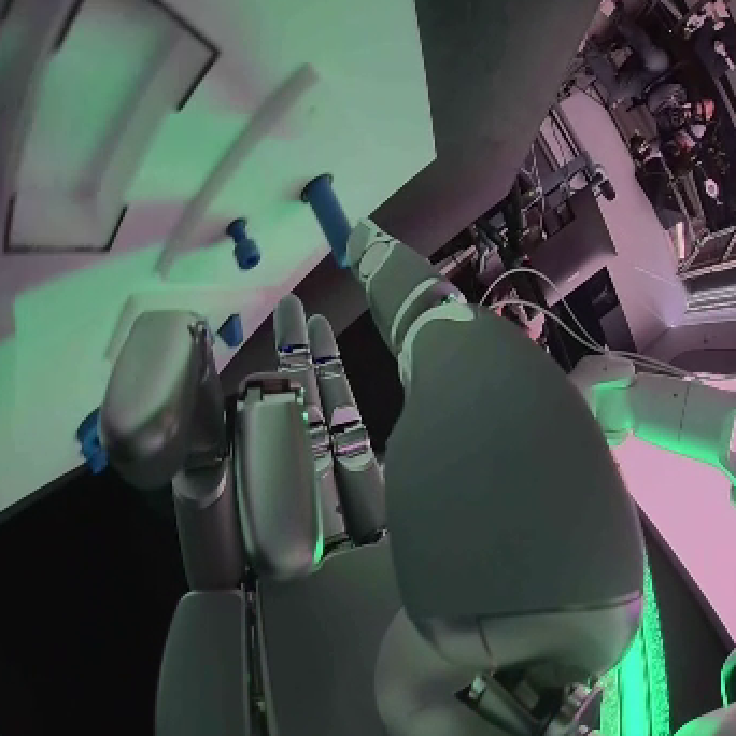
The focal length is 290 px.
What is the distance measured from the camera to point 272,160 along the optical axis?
0.122 meters

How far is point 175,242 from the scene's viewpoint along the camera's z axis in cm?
12.4

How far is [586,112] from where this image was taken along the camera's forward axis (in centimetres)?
186.9

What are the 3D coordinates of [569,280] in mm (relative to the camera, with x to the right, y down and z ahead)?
(1007, -362, 1209)

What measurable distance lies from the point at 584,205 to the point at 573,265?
258 millimetres

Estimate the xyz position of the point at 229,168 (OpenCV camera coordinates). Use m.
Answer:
(-0.063, -0.069, 0.109)

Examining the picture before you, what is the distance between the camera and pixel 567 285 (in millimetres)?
1219

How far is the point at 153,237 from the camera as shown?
4.39 inches

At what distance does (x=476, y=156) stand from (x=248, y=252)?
0.286 m

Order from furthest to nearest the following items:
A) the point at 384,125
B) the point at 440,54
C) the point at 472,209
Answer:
the point at 472,209, the point at 384,125, the point at 440,54

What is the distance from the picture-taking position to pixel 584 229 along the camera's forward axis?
43.75 inches

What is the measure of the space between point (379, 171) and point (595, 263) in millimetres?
1500

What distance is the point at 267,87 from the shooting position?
91mm

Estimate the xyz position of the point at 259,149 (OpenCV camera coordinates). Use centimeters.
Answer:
(-5.0, -7.7, 11.1)

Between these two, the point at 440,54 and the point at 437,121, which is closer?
the point at 440,54

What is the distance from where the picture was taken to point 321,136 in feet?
0.433

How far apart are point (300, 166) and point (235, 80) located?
6.1cm

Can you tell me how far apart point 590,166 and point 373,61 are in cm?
151.6

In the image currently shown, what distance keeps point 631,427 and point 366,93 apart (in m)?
0.480

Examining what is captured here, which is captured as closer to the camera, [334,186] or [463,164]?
[334,186]

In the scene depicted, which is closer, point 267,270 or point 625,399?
point 267,270

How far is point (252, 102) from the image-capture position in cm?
9.2

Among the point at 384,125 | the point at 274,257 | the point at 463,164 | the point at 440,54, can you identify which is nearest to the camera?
the point at 440,54
